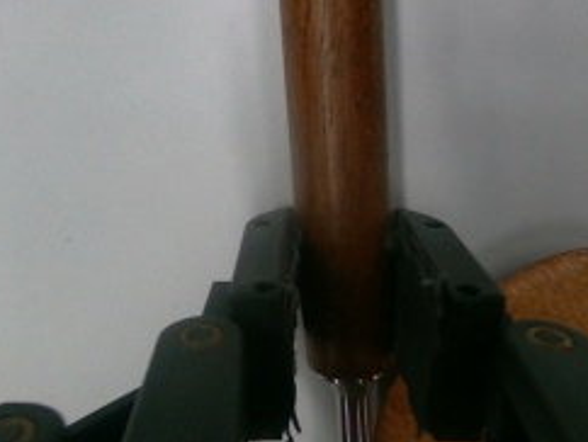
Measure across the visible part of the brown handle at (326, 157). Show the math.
True span: about 1.5 cm
Endpoints: (291, 159), (386, 156)
Span in pixels = sqrt((386 - 291)^2 + (159 - 156)^2) = 95 px
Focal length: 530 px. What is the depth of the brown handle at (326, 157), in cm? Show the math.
Distance = focal length * true span / span in pixels = 530 * 1.5 / 95 = 8.4 cm
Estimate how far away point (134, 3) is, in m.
0.104
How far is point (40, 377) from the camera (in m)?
0.124
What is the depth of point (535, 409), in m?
0.060
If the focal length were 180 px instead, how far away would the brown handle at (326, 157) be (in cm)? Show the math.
Distance = focal length * true span / span in pixels = 180 * 1.5 / 95 = 2.8 cm
